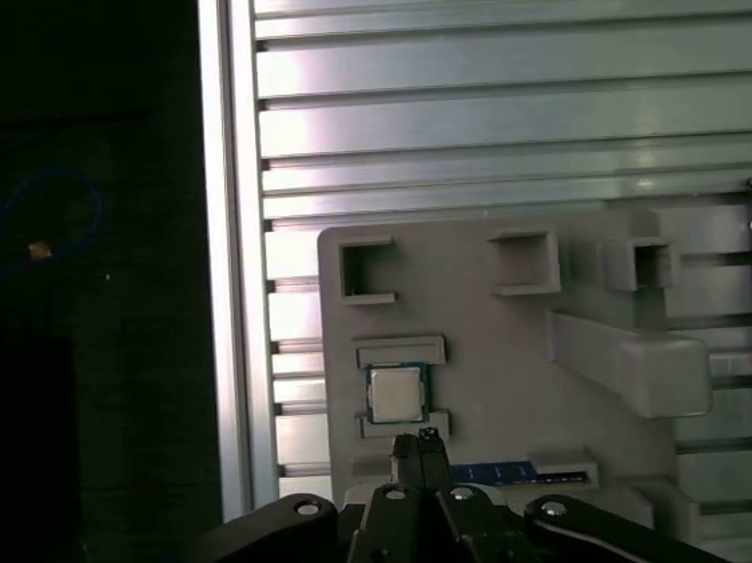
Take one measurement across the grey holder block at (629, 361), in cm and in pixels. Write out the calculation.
Real span: about 2.8 cm
Edges: (622, 400), (635, 332)
Span in the image = sqrt((635 - 622)^2 + (400 - 332)^2) = 69 px
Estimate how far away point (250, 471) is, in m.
0.346
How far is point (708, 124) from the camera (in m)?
0.343
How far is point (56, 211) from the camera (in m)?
1.215
